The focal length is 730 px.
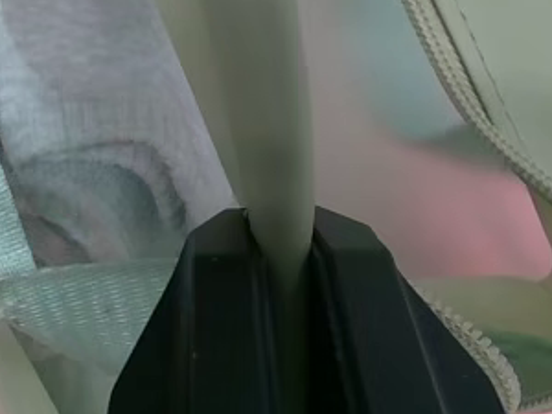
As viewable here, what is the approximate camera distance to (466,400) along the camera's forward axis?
2.70 inches

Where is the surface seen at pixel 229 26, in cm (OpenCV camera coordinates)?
(-0.5, -2.0, 7.8)

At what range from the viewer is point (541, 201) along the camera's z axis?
10.3cm

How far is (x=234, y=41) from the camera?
7.8cm

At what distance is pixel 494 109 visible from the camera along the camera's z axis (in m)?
0.098

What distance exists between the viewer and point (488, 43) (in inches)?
3.84

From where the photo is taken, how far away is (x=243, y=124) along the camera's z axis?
79mm

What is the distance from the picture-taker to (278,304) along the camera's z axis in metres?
0.080

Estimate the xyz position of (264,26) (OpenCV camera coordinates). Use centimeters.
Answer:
(-0.1, -2.0, 7.8)

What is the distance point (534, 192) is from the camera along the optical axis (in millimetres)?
103

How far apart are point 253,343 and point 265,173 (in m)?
0.020

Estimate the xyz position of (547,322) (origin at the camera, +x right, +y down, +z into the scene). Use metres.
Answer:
(0.039, 0.016, 0.110)

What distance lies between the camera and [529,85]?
102 mm
